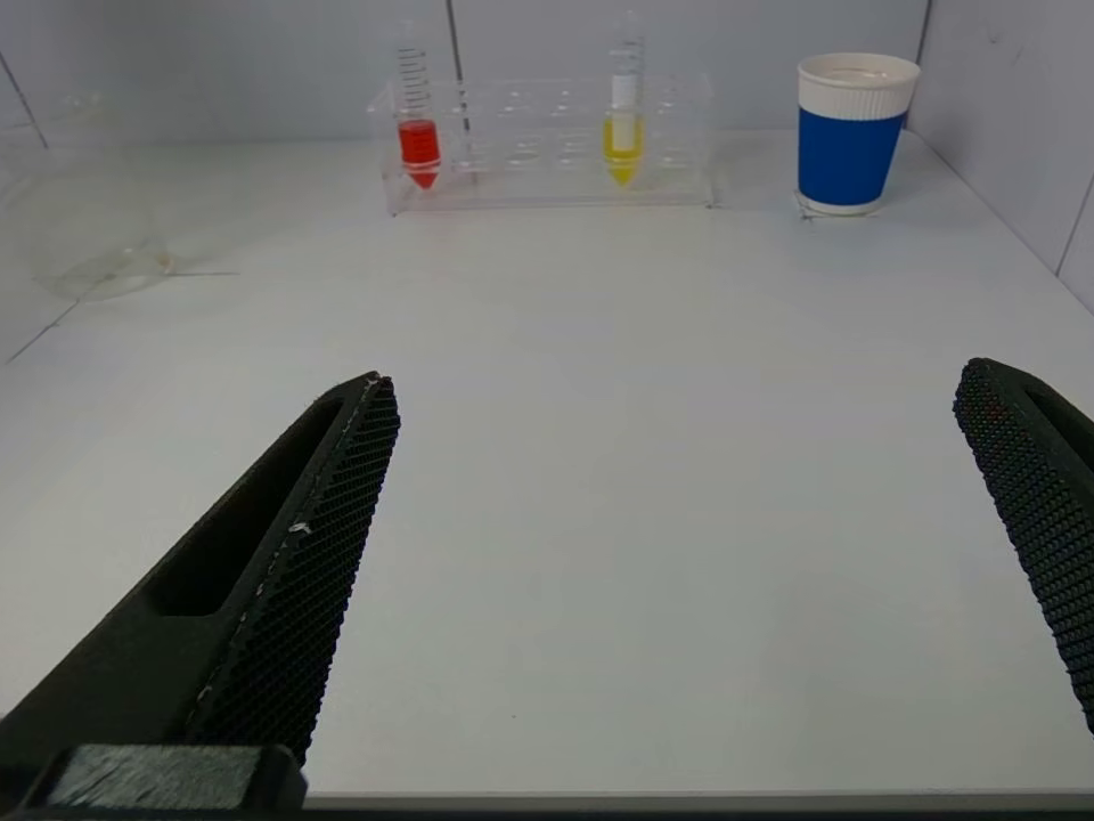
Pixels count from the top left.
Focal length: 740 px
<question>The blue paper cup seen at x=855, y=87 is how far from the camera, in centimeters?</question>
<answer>That's 45.4 cm.</answer>
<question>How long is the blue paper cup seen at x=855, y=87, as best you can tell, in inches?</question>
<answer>Roughly 4.3 in at its longest.</answer>
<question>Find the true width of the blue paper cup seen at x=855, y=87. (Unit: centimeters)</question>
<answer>Just about 6.3 cm.</answer>
